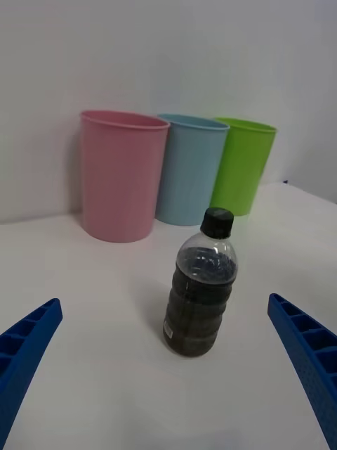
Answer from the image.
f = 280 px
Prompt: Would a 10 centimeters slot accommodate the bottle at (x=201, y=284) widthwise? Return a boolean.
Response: true

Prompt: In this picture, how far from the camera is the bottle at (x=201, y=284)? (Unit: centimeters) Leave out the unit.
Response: 28.5

